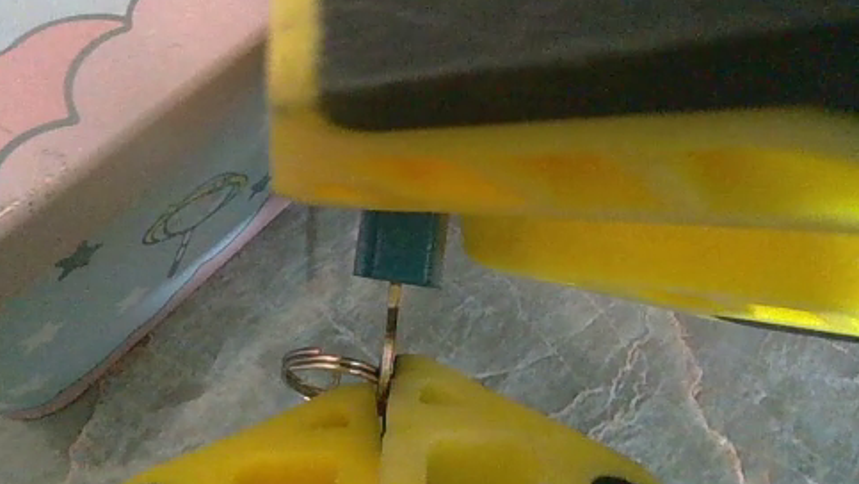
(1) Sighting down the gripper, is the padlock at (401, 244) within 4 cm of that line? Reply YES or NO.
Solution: YES
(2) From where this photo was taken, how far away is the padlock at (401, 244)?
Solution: 8 cm
